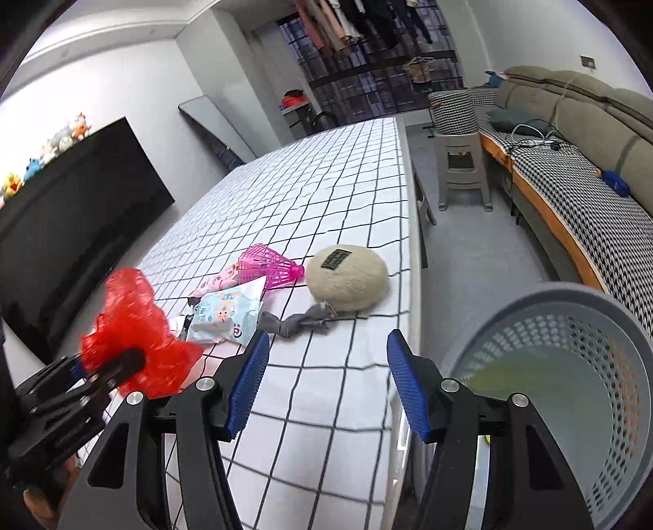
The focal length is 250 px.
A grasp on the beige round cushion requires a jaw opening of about 2.7 in.
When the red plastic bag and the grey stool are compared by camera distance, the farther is the grey stool.
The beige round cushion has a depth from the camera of 7.7 in.
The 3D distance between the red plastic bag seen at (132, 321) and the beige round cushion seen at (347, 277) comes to 6.5 in.
